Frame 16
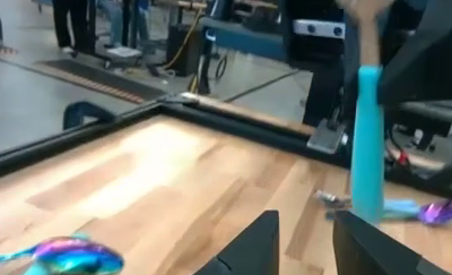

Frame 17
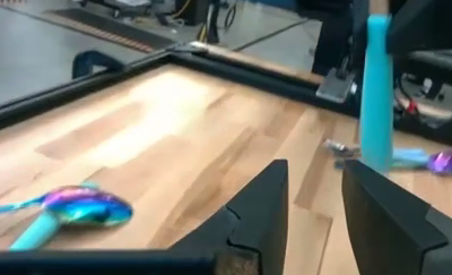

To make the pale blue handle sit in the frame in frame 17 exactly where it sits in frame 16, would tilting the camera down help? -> No.
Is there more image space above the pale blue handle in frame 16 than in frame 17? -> Yes.
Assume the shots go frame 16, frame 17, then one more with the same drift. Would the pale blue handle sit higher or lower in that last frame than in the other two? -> Higher.
